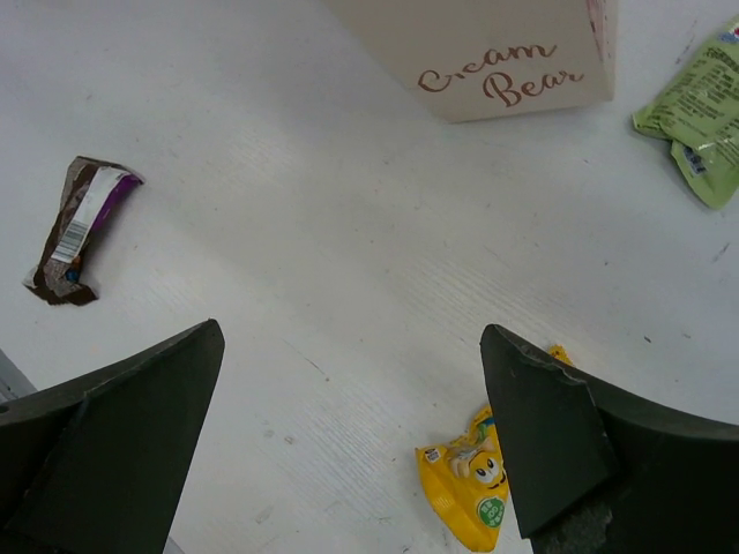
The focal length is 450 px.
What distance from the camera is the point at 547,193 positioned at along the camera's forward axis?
0.966ft

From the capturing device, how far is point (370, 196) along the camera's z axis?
318mm

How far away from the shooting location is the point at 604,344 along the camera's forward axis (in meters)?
0.274

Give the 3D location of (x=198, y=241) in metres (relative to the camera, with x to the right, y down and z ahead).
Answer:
(-0.129, -0.032, 0.339)

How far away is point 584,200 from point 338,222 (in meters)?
0.163

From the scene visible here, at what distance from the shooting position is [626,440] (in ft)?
0.220

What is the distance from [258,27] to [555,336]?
0.323 metres

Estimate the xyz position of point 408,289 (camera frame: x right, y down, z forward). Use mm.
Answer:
(26, 3, 303)

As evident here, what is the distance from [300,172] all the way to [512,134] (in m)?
0.151

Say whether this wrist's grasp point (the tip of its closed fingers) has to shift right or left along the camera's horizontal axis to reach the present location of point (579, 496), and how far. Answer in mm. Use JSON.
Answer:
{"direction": "right", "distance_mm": 44}

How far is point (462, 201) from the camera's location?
0.999 ft

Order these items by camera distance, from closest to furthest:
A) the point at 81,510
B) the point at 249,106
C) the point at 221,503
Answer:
the point at 81,510
the point at 221,503
the point at 249,106

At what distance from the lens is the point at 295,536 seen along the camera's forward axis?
0.960ft

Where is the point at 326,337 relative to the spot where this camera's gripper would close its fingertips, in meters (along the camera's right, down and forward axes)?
(-0.023, 0.020, 0.159)

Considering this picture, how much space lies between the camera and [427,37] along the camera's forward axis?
22.9 centimetres

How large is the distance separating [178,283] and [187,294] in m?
0.012

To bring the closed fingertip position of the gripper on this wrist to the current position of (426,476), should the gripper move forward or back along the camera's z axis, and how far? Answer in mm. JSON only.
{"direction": "forward", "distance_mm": 104}

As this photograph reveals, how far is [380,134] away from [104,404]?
0.913ft

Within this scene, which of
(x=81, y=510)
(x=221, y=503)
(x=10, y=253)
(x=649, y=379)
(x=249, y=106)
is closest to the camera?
(x=81, y=510)

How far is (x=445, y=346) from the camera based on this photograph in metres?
0.292

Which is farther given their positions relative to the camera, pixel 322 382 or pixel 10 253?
pixel 10 253

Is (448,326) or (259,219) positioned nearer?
(448,326)

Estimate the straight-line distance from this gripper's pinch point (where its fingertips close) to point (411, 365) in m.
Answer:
0.153

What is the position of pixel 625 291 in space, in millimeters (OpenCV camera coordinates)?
(157, 5, 276)

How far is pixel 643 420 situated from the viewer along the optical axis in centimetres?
7.2

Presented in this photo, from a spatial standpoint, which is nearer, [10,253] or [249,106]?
[249,106]

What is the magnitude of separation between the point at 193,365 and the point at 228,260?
0.217 meters
